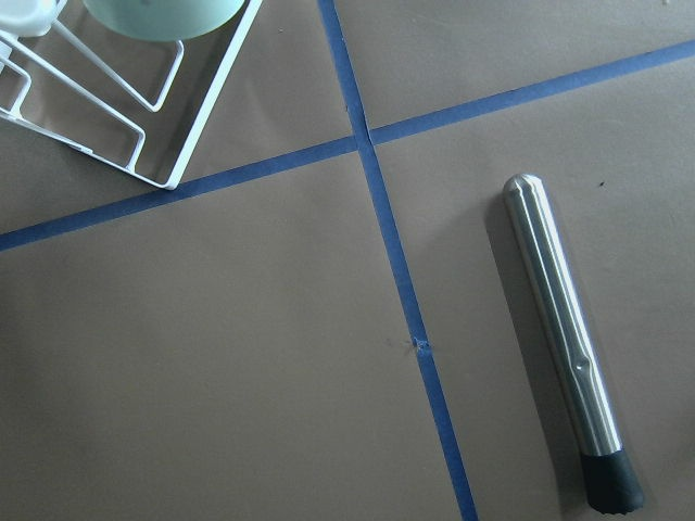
camera-to-pixel 599,61 distance:
315 millimetres
pixel 190,229 depth (from camera):
314 millimetres
distance from pixel 599,61 to pixel 541,199:
100 millimetres
pixel 232,156 z distance from camera:
314 millimetres
